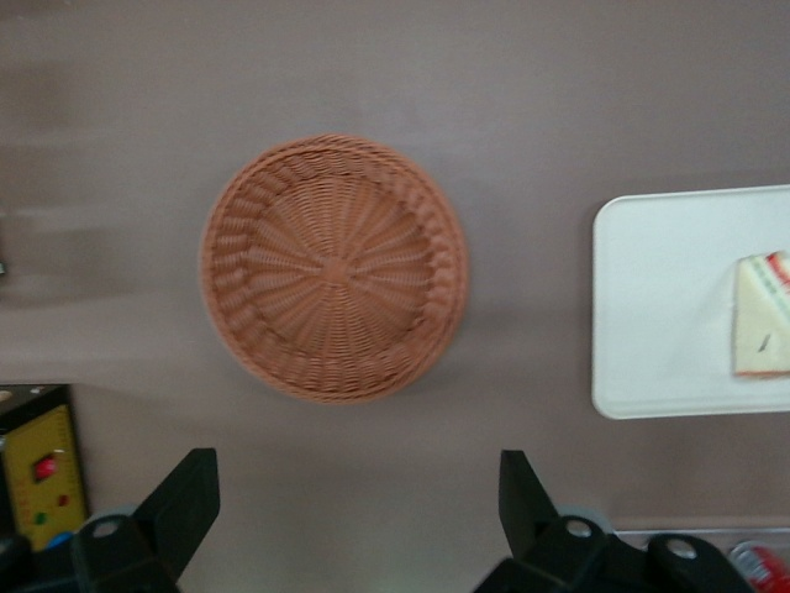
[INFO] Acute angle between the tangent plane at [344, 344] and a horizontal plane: 5°
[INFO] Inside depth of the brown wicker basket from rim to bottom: 45 millimeters
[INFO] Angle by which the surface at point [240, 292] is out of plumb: 44°
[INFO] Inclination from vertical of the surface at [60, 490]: 0°
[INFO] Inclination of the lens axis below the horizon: 80°
